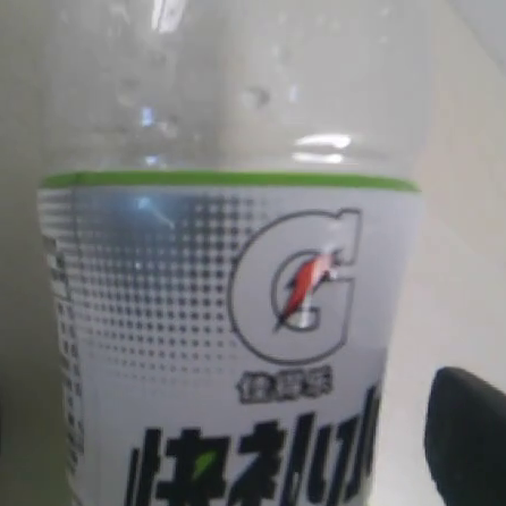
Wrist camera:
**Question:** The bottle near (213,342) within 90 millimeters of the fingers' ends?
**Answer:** yes

